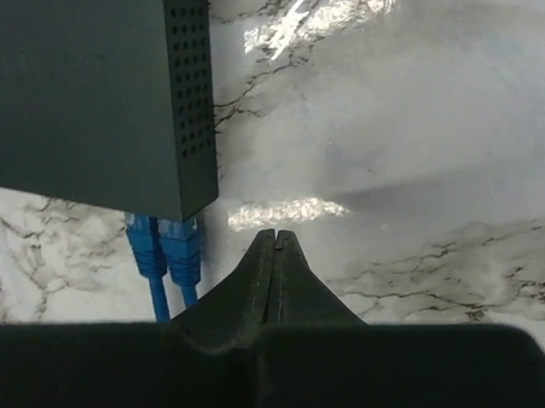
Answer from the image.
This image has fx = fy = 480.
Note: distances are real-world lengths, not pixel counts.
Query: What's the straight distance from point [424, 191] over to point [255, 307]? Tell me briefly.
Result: As the crow flies, point [424, 191] to point [255, 307] is 3.3 inches.
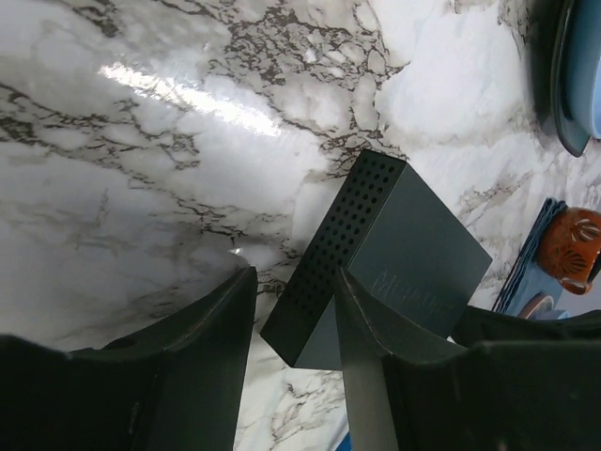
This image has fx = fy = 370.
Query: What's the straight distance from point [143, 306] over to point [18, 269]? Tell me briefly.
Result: As the crow flies, point [143, 306] to point [18, 269] is 1.5 inches.
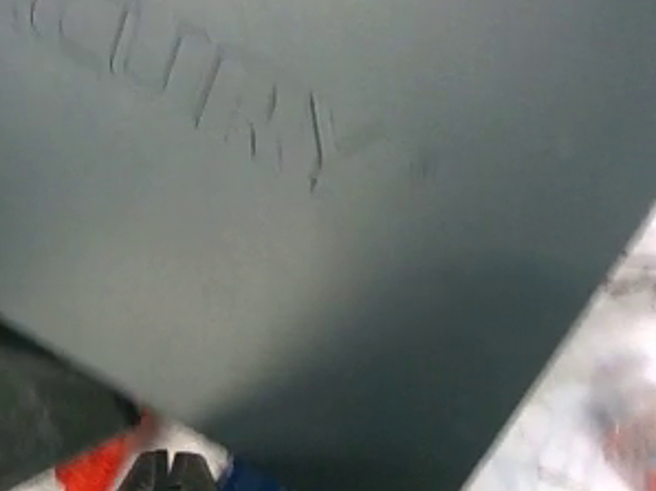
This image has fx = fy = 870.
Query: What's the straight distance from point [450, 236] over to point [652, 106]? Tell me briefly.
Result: As the crow flies, point [450, 236] to point [652, 106] is 1.0 inches.
